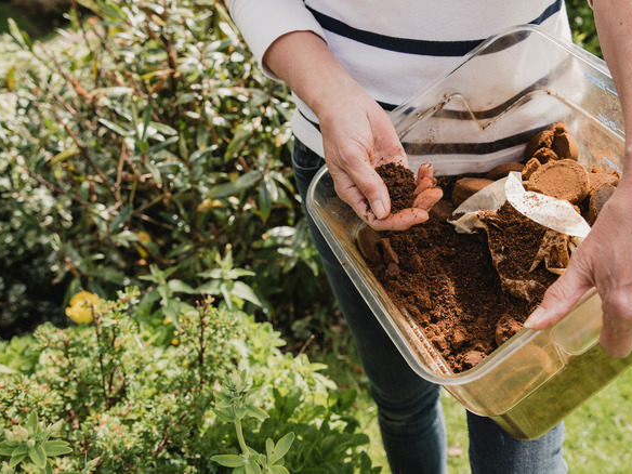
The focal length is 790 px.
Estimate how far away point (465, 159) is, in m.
0.72
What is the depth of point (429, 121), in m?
0.73
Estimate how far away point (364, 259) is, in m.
0.68
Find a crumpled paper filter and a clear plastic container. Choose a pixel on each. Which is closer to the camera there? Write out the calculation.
Crumpled paper filter: pixel (524, 206), depth ≈ 62.0 cm
Clear plastic container: pixel (482, 143), depth ≈ 72.5 cm
Comparison: 62.0 < 72.5
Closer: crumpled paper filter
